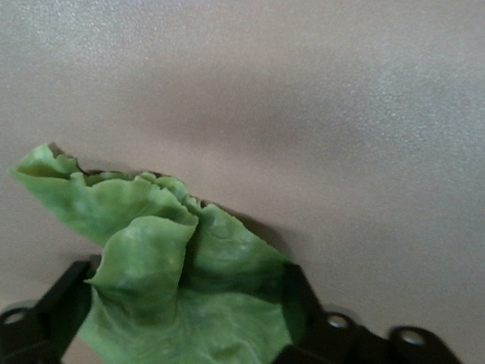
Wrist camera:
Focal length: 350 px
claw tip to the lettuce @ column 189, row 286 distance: 0.02 metres
